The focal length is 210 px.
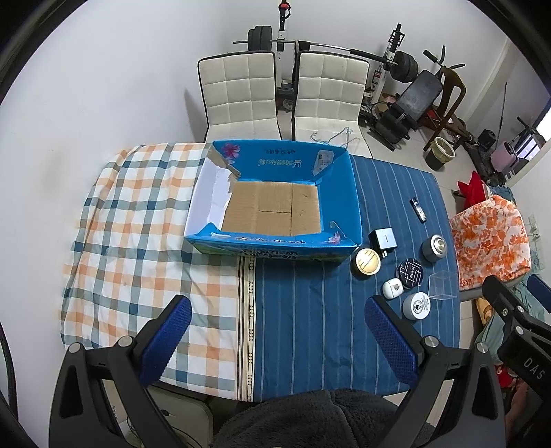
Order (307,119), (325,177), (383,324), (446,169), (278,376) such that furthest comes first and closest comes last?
(446,169) → (307,119) → (325,177) → (278,376) → (383,324)

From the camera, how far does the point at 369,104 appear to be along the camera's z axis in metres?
1.81

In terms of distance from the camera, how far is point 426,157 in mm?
1633

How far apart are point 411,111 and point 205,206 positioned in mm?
1941

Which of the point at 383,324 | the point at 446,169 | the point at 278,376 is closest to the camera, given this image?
the point at 383,324

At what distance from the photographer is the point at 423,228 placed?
1.739ft

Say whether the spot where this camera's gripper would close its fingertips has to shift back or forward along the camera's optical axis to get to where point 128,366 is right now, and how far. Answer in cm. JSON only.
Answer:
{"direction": "back", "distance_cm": 7.8}

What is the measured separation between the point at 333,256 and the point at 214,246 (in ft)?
0.80

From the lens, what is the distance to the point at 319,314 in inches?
16.97

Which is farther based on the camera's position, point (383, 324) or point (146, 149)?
point (146, 149)

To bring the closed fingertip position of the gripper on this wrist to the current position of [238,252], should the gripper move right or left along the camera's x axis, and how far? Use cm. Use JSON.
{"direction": "left", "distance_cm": 7.5}

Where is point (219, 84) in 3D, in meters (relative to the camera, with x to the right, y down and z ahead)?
(-0.283, -0.741, 0.872)

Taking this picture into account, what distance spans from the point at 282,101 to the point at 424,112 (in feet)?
4.32

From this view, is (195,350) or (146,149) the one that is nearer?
(195,350)

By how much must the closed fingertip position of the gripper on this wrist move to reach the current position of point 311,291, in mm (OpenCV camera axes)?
(81, 101, 320)

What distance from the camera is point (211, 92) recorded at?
905 millimetres

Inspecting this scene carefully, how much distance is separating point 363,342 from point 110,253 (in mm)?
681

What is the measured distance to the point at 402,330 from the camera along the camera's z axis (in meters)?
0.07

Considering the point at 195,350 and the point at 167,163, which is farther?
the point at 167,163

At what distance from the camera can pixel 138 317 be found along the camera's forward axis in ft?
1.30

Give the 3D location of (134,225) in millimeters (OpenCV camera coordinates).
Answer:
(-376, -12, 482)

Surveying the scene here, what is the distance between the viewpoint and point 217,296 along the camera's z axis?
1.421 ft

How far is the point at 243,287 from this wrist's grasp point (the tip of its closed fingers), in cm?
33.4

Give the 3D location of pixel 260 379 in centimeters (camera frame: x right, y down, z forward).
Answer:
(-3.1, 31.7, 37.0)

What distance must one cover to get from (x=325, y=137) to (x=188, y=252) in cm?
89.6

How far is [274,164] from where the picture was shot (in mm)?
521

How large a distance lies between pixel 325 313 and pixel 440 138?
2151 millimetres
